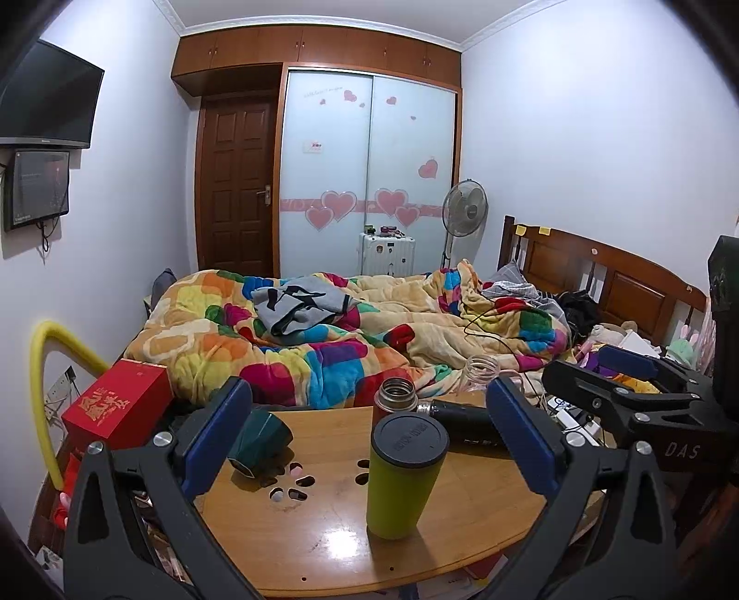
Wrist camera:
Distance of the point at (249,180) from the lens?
roughly 2.43 m
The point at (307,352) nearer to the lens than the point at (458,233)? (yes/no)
yes
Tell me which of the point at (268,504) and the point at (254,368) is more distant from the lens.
the point at (254,368)
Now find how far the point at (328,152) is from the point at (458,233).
roughly 1.19 m
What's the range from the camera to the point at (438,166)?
roughly 2.23 m
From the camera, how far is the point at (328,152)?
roughly 2.01 m
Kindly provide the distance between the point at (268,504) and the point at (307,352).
roughly 0.44 m
